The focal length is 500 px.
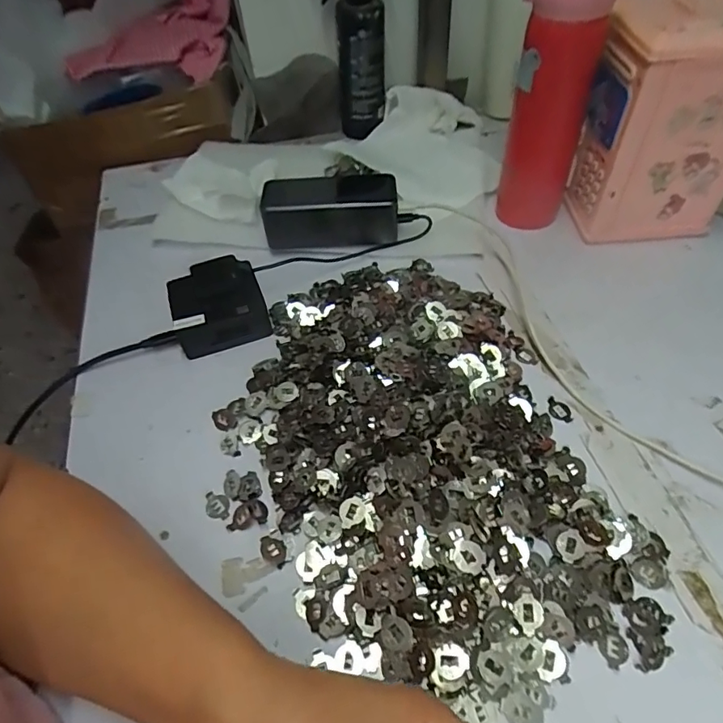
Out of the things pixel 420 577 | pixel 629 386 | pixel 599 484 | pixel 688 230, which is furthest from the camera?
pixel 688 230

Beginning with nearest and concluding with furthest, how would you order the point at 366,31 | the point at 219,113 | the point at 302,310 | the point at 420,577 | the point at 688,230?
the point at 420,577
the point at 302,310
the point at 688,230
the point at 366,31
the point at 219,113

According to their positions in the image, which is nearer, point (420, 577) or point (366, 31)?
point (420, 577)

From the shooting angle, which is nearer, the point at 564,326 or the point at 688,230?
the point at 564,326

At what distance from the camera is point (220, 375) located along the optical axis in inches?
17.01

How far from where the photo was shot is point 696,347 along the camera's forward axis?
42.0 cm

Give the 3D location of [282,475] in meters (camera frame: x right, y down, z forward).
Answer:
(-0.056, 0.080, 0.356)

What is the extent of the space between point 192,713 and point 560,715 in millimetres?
189

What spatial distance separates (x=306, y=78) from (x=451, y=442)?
500 millimetres

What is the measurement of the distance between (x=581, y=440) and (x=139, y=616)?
305mm

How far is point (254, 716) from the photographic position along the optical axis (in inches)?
8.16

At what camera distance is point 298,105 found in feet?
2.109

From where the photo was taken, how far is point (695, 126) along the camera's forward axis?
0.417 metres

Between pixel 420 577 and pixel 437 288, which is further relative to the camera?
pixel 437 288

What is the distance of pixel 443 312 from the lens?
0.432m

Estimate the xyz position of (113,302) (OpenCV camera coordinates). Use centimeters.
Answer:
(-29.1, -7.0, 59.0)

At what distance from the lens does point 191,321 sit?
1.379 ft

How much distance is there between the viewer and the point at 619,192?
0.462 metres

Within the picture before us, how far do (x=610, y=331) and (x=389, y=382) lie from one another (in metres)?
0.210

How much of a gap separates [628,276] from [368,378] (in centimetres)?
28.3

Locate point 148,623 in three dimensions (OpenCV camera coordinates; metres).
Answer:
(-0.105, 0.130, 0.250)

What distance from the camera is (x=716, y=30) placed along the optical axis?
14.64 inches

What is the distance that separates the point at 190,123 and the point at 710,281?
62.4cm
